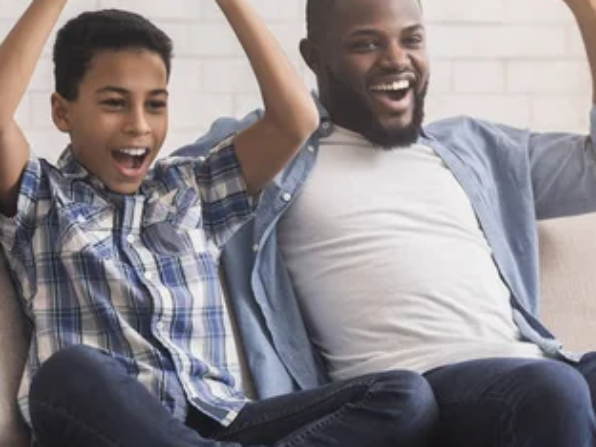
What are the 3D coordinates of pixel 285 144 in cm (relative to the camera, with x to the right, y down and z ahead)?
(-2, -12, 250)

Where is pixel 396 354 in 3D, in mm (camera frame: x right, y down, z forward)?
(148, 196, 2499)

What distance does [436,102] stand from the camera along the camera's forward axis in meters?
4.33

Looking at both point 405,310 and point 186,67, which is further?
point 186,67

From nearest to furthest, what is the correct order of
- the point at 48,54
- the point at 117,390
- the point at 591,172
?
the point at 117,390
the point at 591,172
the point at 48,54

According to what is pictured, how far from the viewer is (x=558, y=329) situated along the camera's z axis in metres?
2.84

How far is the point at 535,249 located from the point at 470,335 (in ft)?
0.94

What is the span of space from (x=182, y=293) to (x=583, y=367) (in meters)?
0.62

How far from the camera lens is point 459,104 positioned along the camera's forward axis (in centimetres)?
435

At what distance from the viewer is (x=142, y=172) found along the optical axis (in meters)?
2.49

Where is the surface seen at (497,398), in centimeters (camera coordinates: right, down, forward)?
(27, 23, 224)

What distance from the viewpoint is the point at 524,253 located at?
275cm

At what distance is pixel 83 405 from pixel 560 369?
0.64 metres

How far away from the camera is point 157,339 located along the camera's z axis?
7.77 ft

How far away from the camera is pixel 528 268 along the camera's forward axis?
274 cm

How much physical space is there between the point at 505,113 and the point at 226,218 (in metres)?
2.00

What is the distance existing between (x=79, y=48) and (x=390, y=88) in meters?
0.50

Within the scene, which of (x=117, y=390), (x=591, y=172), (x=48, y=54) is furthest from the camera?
(x=48, y=54)

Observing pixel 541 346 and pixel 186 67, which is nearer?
pixel 541 346

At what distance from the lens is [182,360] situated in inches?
93.6

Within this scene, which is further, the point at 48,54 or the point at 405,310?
the point at 48,54

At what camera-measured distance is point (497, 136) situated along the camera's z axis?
2.82 meters

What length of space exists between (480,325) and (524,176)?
1.13 ft
